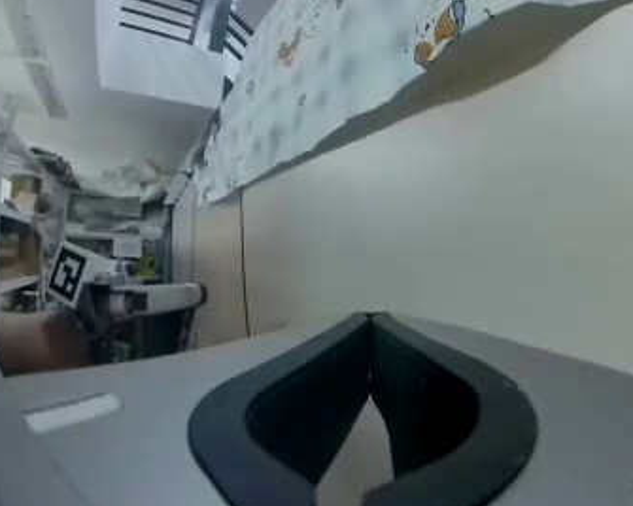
**20 centimeters: is pixel (x=376, y=172) farther than that from the camera? Yes or no?**
yes

**Estimate the distance between the camera and pixel (x=297, y=108). No need to be exact.**
40 centimeters

**Does pixel (x=257, y=59) appear deeper in the image than pixel (x=492, y=61)? Yes or no?**
yes

**Of the two, pixel (x=299, y=151) and pixel (x=454, y=97), which is closest to the camera?**
pixel (x=454, y=97)

